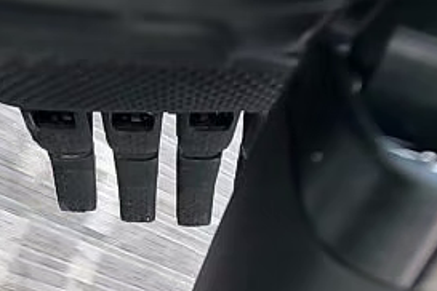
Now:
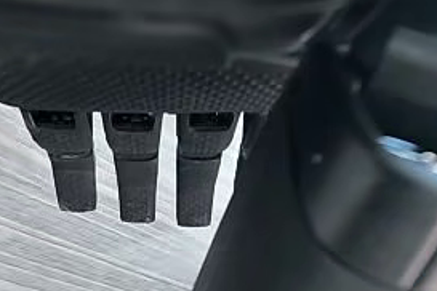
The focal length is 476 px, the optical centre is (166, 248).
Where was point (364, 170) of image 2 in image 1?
on the gripper
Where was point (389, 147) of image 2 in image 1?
on the gripper
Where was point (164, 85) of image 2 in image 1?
on the gripper
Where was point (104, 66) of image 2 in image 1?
on the gripper
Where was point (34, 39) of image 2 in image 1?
on the gripper
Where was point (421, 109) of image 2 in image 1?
on the gripper
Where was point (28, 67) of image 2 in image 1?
on the gripper
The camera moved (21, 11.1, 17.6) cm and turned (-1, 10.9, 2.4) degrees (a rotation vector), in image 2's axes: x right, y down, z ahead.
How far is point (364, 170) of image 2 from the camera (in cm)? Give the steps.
Same point in image 1: it moves with the camera, so can't triangulate
Depth: about 4.2 cm
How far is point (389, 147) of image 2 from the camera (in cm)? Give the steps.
Same point in image 1: it moves with the camera, so can't triangulate
Depth: about 4.2 cm
